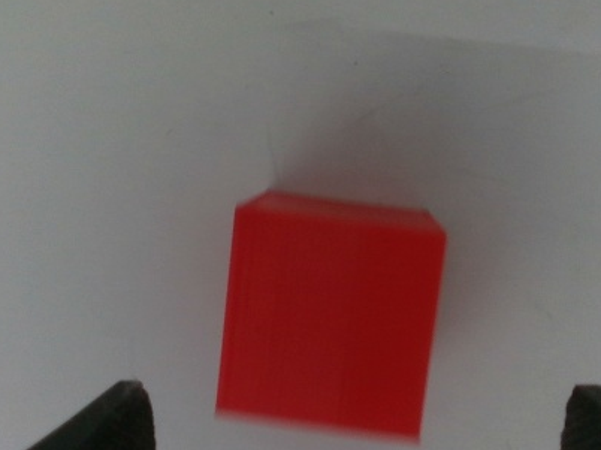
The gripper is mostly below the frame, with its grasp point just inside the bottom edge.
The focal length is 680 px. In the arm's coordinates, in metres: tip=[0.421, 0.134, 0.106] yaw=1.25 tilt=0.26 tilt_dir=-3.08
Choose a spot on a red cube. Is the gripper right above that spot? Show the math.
Red cube: pixel (332, 316)
Where the gripper would land: (366, 360)
Error right in the picture ≈ -0.009 m
Error up in the picture ≈ 0.011 m
Picture right, in the arm's axes = (cos(yaw), sin(yaw)) = (cos(1.25), sin(1.25)) = (0.315, 0.949)
Picture up, in the arm's axes = (-sin(yaw), cos(yaw)) = (-0.949, 0.315)
Move = error right × picture right + error up × picture up = -0.009 × (0.315, 0.949) + 0.011 × (-0.949, 0.315) = (-0.013, -0.005) m
New position = tip + move = (0.421, 0.134) + (-0.013, -0.005) = (0.408, 0.129) m
Length of the move = √((-0.013)² + (-0.005)²) = 0.014 m
Lined up (within 0.02 m)? 0.014 < 0.02, so yes
